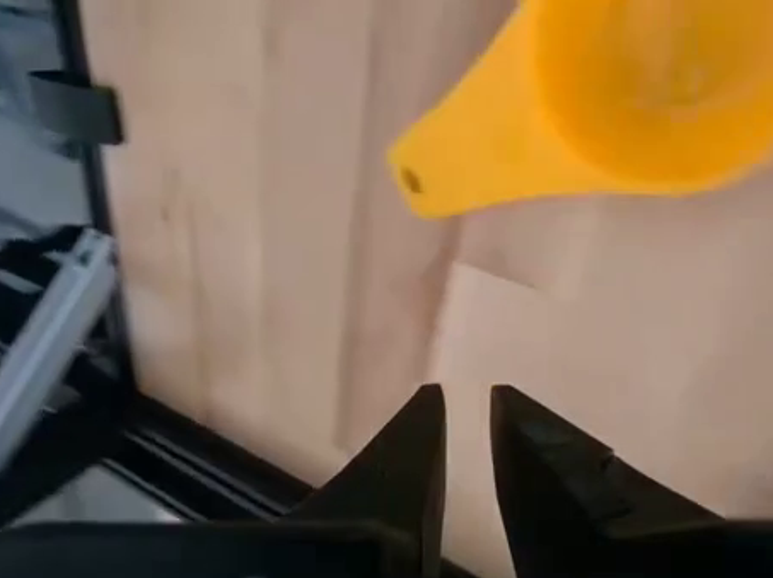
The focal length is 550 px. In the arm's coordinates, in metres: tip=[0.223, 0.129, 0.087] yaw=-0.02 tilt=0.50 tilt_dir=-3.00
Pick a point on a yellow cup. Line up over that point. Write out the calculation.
Yellow cup: pixel (647, 103)
Going straight down, the gripper lands at: (585, 259)
Gap right in the picture ≈ 0.014 m
Gap up in the picture ≈ 0.051 m
Picture right, in the arm's axes = (cos(yaw), sin(yaw)) = (cos(-0.02), sin(-0.02)) = (1.000, -0.020)
Picture up, in the arm's axes = (-sin(yaw), cos(yaw)) = (0.020, 1.000)
Move = gap right × picture right + gap up × picture up = 0.014 × (1.000, -0.020) + 0.051 × (0.020, 1.000) = (0.015, 0.051) m
Target = tip + move = (0.223, 0.129) + (0.015, 0.051) = (0.238, 0.180) m
Distance to move = √(0.015² + 0.051²) = 0.053 m
Already lined up (within 0.02 m)? 0.053 ≥ 0.02, so no
